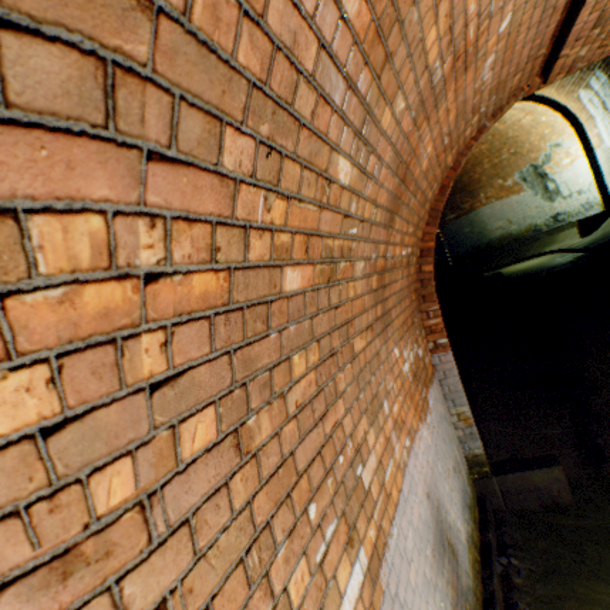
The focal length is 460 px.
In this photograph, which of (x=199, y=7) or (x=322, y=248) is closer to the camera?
(x=199, y=7)

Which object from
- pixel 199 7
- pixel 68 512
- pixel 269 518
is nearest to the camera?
pixel 68 512

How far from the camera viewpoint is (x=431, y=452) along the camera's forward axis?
3.71m

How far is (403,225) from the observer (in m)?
3.64

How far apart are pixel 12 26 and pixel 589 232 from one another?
15.6m

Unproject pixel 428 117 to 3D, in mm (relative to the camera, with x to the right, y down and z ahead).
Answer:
(724, -1098, 2934)

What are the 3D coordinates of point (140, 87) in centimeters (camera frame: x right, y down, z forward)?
(-23, -30, 66)

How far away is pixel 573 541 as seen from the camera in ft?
15.9

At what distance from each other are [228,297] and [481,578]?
4.22 metres

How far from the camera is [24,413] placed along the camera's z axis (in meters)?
0.55

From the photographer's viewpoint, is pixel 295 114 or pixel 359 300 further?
pixel 359 300

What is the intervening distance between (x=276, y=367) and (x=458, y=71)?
2479 millimetres

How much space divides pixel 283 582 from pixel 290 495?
0.23 m

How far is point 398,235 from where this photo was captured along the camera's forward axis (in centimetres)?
353

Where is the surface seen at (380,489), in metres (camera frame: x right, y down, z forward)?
(0.36, 0.90, 2.15)

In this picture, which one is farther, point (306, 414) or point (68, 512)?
point (306, 414)

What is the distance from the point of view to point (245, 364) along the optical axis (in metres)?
1.09

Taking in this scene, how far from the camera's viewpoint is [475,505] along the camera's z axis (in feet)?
16.7

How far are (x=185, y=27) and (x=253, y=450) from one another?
0.87m

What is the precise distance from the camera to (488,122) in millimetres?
5120

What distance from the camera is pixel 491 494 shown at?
538 cm

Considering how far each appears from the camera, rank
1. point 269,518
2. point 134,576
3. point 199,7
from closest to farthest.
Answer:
1. point 134,576
2. point 199,7
3. point 269,518

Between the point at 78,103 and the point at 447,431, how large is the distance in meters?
4.96
